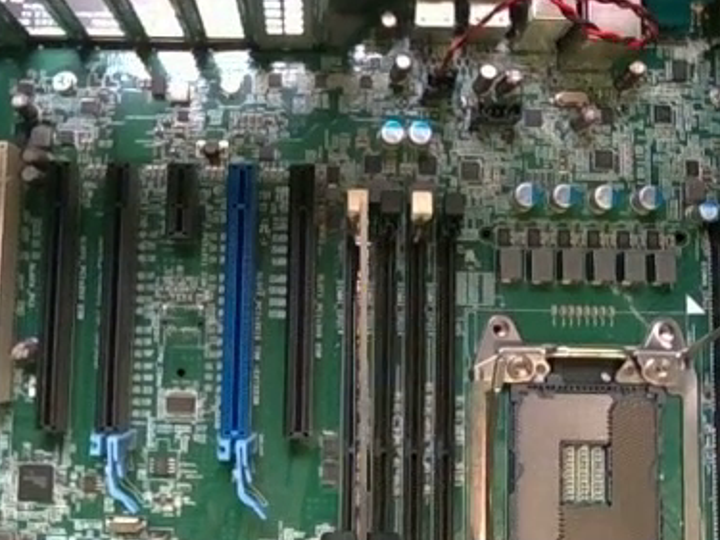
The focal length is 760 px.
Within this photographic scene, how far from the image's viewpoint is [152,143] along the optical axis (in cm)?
25.8

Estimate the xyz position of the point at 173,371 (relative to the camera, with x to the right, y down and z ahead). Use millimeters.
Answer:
(-63, 34, 251)

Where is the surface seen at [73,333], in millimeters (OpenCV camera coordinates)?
(-97, 21, 249)

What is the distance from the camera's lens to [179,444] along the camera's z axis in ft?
0.82

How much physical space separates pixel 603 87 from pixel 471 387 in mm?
114

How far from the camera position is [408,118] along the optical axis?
0.869 feet

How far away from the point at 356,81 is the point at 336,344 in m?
0.09

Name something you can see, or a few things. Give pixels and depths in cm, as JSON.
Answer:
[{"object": "CPU socket", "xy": [584, 479], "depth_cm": 25.6}]

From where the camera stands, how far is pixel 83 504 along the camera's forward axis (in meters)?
0.24

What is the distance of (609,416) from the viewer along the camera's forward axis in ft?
0.85

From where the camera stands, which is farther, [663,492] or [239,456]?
[663,492]

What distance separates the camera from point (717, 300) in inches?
10.29

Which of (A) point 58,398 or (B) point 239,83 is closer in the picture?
(A) point 58,398

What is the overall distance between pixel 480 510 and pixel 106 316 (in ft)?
0.46

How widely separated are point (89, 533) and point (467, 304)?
0.486 feet

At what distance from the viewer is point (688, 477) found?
0.847ft

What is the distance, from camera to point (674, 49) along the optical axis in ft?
0.90
